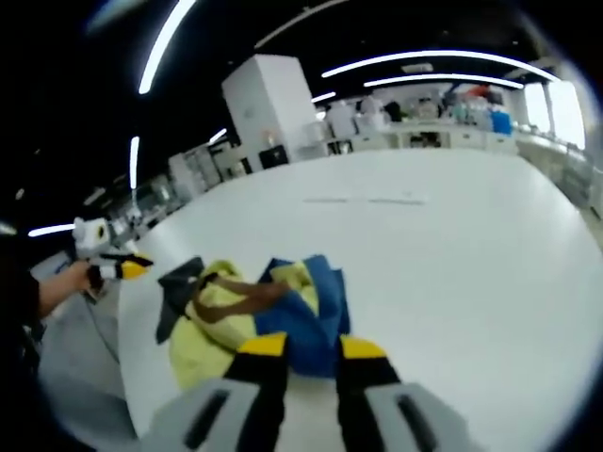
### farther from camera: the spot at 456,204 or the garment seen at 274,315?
spot at 456,204

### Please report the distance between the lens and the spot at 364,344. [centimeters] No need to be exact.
9

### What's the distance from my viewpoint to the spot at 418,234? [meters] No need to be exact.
0.25

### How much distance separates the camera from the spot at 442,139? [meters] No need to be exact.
3.31

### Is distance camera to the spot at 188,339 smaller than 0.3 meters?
yes

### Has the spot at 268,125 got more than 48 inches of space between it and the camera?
yes

